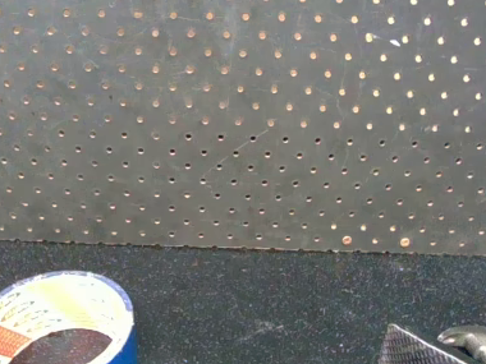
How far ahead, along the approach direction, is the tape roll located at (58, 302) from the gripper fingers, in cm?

The tape roll located at (58, 302): 14.2cm.

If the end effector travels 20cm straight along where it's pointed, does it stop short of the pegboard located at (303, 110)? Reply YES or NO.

YES

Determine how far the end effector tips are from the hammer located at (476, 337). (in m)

Looks like 0.276m.

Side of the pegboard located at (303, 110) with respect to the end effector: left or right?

From what I can see, right.

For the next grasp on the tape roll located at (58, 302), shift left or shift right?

Left, no doubt.

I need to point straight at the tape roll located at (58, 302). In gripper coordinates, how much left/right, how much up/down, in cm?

Shift 8.9cm to the left and 11.6cm down.

